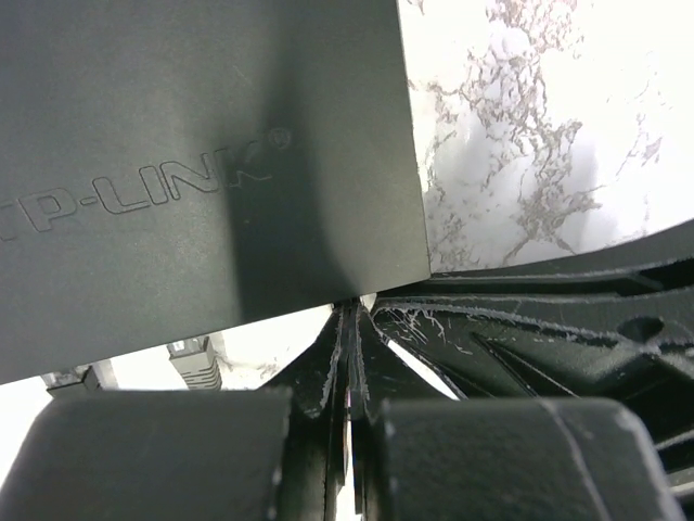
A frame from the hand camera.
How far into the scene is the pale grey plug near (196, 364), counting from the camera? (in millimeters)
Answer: about 150 mm
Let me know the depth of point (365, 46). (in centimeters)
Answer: about 11.2 cm
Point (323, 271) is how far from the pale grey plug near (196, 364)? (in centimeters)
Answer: about 6.0 cm
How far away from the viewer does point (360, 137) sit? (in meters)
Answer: about 0.116 m
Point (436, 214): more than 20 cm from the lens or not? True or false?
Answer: false
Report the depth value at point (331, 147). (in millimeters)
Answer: about 116 mm
